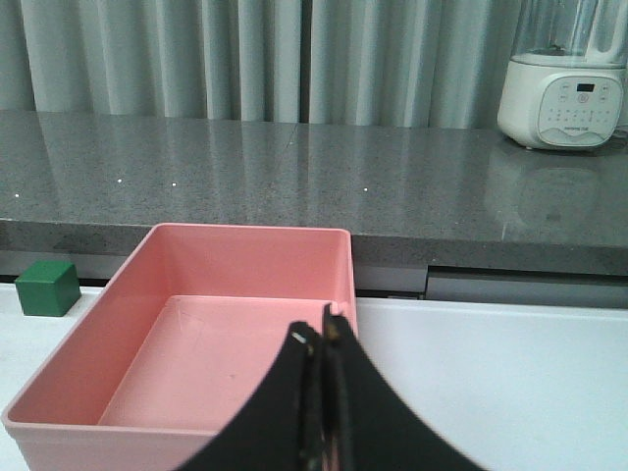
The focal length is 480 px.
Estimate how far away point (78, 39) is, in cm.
119.1
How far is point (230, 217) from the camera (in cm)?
64.6
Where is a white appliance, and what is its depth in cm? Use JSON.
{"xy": [568, 82], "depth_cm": 90.2}
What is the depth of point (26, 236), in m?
0.622
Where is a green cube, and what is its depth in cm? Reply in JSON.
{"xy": [48, 287], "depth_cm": 57.0}
